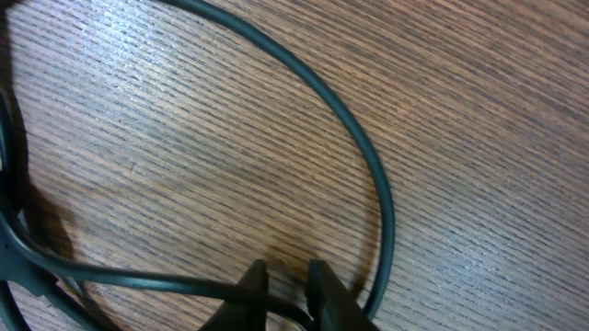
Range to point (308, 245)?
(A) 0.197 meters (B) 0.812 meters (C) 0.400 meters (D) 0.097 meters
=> (D) 0.097 meters
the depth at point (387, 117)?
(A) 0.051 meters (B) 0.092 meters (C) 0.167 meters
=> (B) 0.092 meters
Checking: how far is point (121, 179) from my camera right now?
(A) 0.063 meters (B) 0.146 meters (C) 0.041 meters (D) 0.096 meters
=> (D) 0.096 meters
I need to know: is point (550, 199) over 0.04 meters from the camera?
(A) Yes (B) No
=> (A) Yes
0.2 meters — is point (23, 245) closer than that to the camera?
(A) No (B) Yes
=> (B) Yes
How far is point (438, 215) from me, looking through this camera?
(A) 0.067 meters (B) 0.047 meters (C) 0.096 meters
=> (C) 0.096 meters
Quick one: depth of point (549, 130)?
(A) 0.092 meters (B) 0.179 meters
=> (A) 0.092 meters
